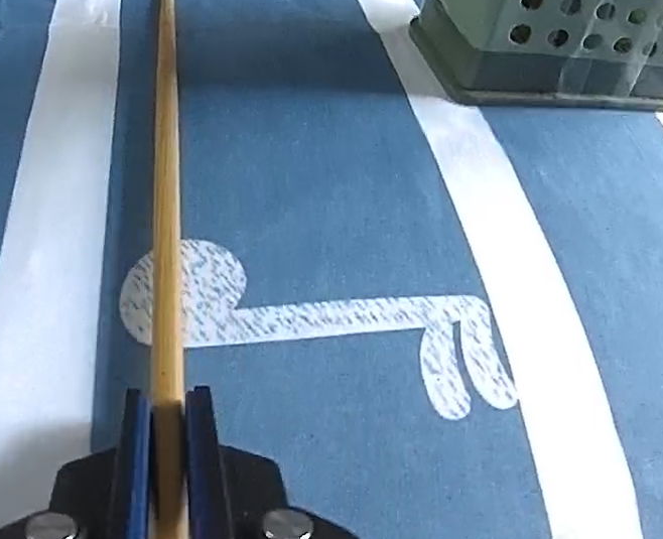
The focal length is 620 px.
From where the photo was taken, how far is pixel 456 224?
0.187 meters

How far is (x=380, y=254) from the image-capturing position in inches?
6.86

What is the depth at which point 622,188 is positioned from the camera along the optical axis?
216mm

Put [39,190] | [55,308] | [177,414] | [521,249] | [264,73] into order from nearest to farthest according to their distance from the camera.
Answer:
1. [177,414]
2. [55,308]
3. [39,190]
4. [521,249]
5. [264,73]

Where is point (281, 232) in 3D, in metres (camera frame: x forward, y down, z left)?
(0.172, -0.010, 0.014)

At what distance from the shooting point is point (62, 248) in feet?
0.508

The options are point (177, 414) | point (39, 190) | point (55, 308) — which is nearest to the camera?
point (177, 414)

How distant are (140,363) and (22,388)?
1.13 inches

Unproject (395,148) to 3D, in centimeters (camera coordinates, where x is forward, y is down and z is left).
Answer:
(20.3, -3.9, -2.2)

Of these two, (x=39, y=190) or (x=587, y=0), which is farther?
(x=587, y=0)

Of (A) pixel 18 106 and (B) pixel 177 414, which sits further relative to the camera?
(A) pixel 18 106

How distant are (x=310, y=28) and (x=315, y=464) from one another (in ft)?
0.583

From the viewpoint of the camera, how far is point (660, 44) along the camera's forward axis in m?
0.229

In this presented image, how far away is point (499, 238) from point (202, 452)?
12.3 centimetres

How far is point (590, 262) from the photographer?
18.9 centimetres

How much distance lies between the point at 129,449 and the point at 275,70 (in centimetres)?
16.2

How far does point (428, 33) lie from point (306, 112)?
7.5cm

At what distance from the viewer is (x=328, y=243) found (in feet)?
0.568

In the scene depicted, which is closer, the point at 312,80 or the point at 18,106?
the point at 18,106

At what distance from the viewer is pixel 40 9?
22.6 centimetres

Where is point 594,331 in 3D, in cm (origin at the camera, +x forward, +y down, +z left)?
(17.2, 1.8, -7.9)

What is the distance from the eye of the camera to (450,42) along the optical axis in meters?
0.228

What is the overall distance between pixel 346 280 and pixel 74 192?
0.082m
